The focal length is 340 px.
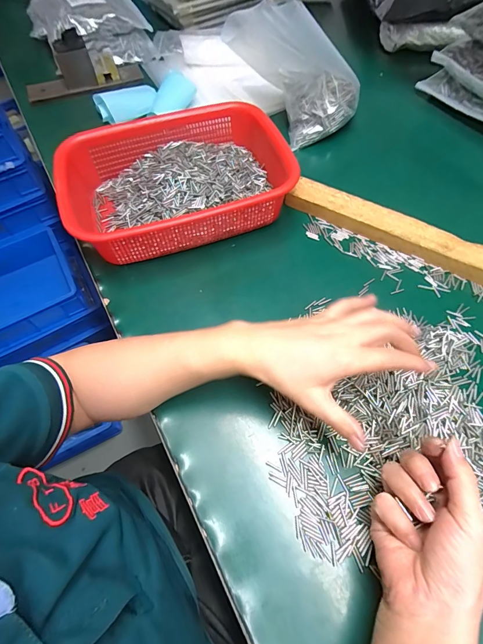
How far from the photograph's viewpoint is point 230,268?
16.94 inches

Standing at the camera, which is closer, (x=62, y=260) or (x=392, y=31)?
(x=392, y=31)

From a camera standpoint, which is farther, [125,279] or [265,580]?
[125,279]

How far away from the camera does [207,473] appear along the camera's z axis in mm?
324

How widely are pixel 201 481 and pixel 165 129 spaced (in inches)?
18.35

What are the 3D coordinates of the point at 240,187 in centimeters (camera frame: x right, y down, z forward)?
(-0.2, -18.4, 45.8)

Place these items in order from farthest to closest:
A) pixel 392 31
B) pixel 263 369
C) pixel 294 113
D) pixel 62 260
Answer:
pixel 62 260, pixel 392 31, pixel 294 113, pixel 263 369

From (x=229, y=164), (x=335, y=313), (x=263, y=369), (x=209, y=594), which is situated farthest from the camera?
(x=229, y=164)

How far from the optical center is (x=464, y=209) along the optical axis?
18.78 inches

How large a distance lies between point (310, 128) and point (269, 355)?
42.5cm

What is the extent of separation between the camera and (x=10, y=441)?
25.0 centimetres

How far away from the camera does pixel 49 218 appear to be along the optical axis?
107.1 cm

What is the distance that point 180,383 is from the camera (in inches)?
12.00

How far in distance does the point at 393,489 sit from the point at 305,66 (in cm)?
56.4

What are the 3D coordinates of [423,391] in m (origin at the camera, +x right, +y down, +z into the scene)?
(0.185, 0.071, 0.342)

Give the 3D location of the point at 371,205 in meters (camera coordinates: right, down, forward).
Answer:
(0.174, -0.157, 0.450)

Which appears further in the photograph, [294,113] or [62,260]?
[62,260]

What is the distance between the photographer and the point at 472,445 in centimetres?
31.3

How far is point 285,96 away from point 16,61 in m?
0.941

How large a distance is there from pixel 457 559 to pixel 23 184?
1200 millimetres

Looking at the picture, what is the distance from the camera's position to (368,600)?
268 mm

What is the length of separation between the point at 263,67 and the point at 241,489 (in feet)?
1.940

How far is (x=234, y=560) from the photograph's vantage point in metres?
0.283
